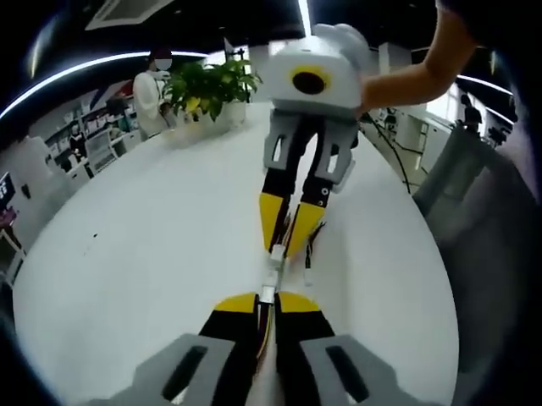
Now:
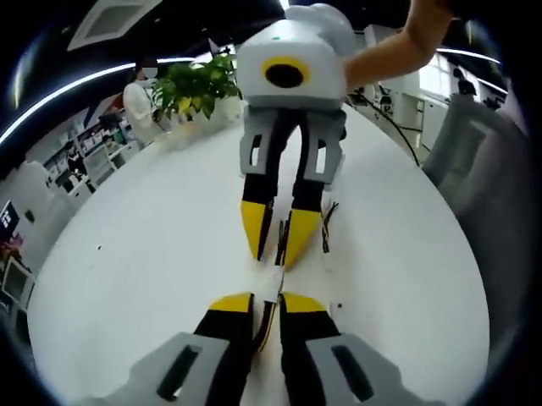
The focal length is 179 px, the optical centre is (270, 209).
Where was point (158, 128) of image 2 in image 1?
[163, 122]
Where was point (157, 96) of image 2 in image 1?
[167, 91]
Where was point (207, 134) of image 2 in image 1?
[212, 135]
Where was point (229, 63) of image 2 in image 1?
[241, 68]
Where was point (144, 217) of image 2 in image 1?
[142, 212]
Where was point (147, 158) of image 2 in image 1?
[151, 150]
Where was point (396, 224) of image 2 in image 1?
[378, 247]
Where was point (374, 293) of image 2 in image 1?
[348, 308]
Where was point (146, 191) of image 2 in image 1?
[146, 186]
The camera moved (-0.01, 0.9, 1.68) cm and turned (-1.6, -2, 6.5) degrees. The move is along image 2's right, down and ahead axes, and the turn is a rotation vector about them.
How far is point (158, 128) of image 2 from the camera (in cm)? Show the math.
Same point in image 1: (163, 122)
Lens distortion: too large to triangulate
Estimated depth ~ 110.5 cm
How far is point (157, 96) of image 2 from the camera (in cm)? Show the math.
Same point in image 1: (167, 91)
Lens distortion: too large to triangulate
Estimated depth ~ 48.6 cm
